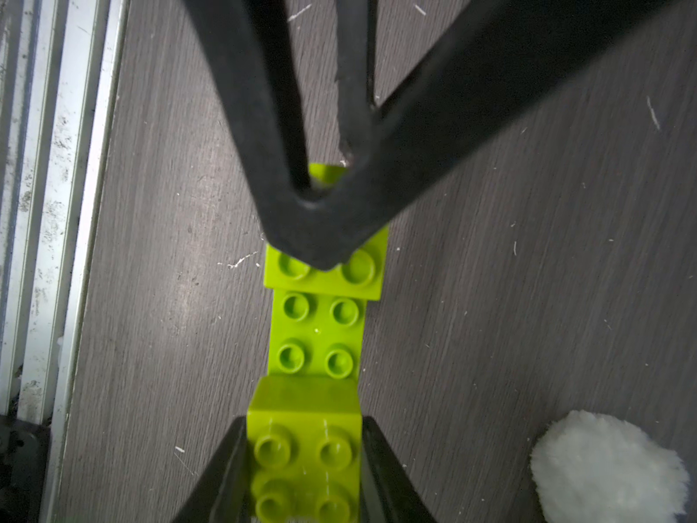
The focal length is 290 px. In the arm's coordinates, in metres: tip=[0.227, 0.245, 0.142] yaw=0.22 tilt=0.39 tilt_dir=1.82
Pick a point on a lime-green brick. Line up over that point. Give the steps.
Lime-green brick: at (306, 452)
Spot straight below the gripper: (311, 430)
Error right in the picture ~ -0.001 m
Error up in the picture ~ 0.003 m
Picture right, in the arm's axes = (cos(yaw), sin(yaw)) = (cos(0.22), sin(0.22)) = (0.976, 0.218)
Picture up, in the arm's axes = (-sin(yaw), cos(yaw)) = (-0.218, 0.976)
Move = error right * picture right + error up * picture up = -0.001 * (0.976, 0.218) + 0.003 * (-0.218, 0.976) = (-0.002, 0.003) m
Target = tip + move = (0.227, 0.245) + (-0.002, 0.003) = (0.225, 0.248) m
Distance to move = sqrt((-0.002)**2 + 0.003**2) = 0.004 m
Lined up already (within 0.02 m)? 0.004 < 0.02, so yes
